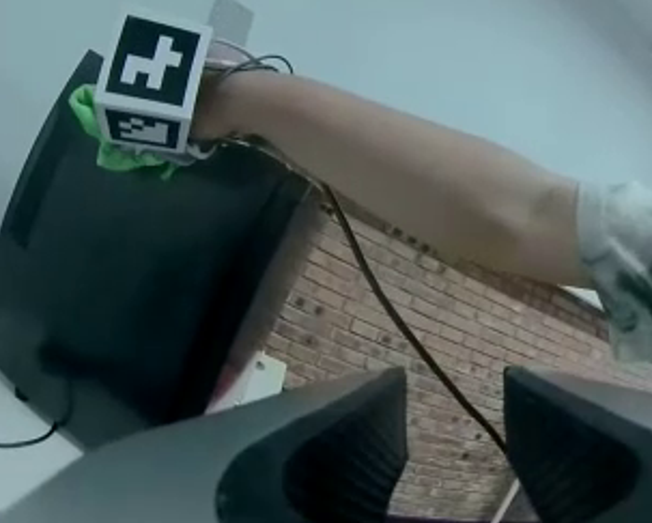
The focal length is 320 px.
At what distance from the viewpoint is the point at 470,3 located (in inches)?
41.34

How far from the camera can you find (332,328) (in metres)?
1.309

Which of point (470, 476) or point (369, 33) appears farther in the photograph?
point (470, 476)

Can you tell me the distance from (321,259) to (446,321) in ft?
1.915

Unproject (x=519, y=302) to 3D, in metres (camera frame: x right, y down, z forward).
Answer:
(0.876, 0.223, 1.340)

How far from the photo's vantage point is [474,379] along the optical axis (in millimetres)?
1361

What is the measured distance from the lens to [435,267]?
1.304 meters

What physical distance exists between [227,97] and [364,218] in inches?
41.56

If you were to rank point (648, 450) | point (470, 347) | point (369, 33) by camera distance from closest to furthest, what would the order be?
point (648, 450) → point (369, 33) → point (470, 347)

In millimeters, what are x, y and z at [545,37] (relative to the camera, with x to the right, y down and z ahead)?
(977, -1082, 1070)

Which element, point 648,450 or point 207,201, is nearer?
point 648,450

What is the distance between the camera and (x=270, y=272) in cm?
41.1

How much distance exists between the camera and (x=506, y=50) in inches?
42.44

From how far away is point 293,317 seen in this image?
1300 mm

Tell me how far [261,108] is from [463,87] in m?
1.183

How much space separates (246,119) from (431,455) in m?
1.600

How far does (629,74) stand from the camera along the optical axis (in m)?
1.091

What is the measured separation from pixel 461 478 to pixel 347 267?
1.194 metres

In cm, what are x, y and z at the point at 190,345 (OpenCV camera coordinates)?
(-15.9, 9.8, 40.0)

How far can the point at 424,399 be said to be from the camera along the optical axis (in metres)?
1.352

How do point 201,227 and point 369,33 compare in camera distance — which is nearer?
point 201,227

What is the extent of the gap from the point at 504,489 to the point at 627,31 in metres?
2.829

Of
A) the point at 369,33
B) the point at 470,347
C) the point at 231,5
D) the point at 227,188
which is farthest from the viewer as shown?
the point at 470,347
